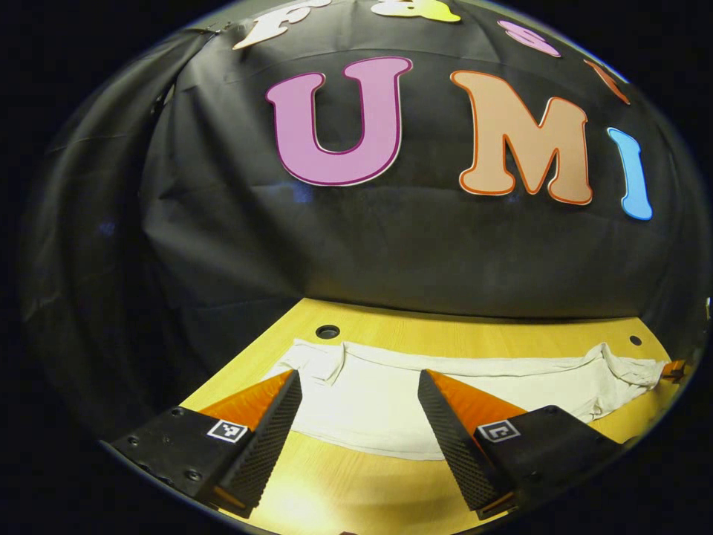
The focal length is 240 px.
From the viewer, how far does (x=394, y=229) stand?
0.46 meters

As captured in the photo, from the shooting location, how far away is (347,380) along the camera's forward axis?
365 millimetres

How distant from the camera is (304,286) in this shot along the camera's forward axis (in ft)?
2.02

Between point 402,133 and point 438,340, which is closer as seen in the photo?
point 402,133

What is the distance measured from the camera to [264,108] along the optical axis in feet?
1.24

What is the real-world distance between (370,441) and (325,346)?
236mm

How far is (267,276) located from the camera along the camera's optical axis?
1.963ft

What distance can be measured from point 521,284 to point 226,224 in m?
0.71

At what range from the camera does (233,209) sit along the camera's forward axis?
51.9 cm

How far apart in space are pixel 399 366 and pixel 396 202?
0.34 metres

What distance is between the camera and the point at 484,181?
35.8cm

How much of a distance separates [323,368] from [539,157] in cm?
60.7

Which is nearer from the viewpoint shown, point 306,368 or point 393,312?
point 306,368

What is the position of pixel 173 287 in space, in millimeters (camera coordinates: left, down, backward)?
(561, 65, -566)

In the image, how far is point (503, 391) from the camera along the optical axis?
295 millimetres

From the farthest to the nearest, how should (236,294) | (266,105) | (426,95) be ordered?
(236,294) > (266,105) > (426,95)

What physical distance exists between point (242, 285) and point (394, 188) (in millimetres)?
477

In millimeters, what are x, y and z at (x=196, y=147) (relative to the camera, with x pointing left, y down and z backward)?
(413, -350, -431)

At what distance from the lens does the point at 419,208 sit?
16.56 inches

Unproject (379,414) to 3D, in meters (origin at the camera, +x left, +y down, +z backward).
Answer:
(-0.032, 0.252, -0.293)

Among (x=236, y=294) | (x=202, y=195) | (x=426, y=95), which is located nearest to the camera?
(x=426, y=95)

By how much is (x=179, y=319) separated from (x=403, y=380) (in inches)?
27.93

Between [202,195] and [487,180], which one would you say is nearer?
[487,180]
